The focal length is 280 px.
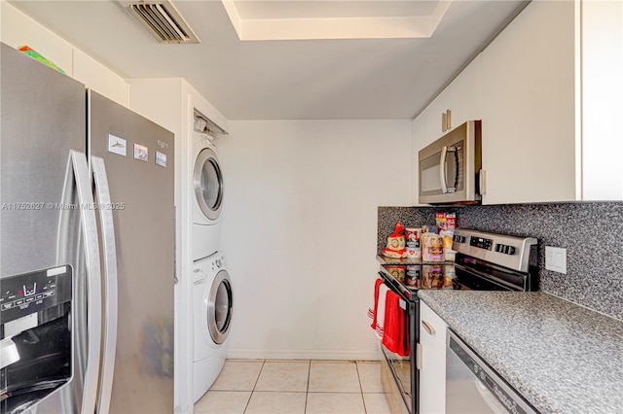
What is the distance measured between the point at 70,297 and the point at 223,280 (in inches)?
61.4

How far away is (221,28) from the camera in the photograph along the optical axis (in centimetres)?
123

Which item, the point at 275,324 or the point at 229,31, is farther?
the point at 275,324

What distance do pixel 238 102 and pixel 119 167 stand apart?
1351mm

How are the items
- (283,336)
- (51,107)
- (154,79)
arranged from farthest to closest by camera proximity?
(283,336), (154,79), (51,107)

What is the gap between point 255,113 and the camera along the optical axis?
2.37 metres

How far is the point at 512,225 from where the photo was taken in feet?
4.99

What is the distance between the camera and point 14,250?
64 centimetres

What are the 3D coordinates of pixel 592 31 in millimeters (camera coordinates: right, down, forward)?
(822, -514, 821)

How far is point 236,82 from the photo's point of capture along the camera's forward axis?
178cm

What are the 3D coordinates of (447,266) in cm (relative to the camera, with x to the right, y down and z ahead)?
(95, 42, 196)

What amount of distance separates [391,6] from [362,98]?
80cm

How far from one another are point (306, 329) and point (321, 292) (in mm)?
370

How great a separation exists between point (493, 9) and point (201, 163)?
5.82ft

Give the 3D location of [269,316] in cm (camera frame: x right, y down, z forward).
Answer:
(-39, 100, 256)

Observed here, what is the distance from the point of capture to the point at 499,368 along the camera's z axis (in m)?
0.73

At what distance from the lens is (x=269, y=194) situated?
256 centimetres

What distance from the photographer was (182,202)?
5.74ft

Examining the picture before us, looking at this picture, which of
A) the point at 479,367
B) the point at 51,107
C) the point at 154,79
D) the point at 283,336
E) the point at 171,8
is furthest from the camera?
the point at 283,336

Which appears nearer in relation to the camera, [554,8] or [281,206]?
[554,8]

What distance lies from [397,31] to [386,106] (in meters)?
0.93

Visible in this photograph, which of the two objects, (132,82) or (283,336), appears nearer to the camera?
(132,82)

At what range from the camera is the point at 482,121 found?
4.38 feet
